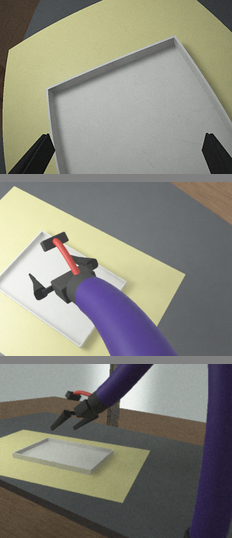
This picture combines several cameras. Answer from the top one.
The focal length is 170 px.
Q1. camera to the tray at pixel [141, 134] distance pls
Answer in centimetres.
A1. 20.8 centimetres from the camera.

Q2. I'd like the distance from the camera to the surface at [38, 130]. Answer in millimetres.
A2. Roughly 257 millimetres from the viewpoint.

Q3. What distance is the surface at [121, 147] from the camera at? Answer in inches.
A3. Roughly 8.2 inches.

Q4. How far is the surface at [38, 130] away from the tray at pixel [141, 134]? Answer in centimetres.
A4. They're about 16.4 centimetres apart.

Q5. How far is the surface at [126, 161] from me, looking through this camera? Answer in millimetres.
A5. 198 millimetres or so.

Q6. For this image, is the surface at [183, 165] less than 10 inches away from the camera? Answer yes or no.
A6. yes

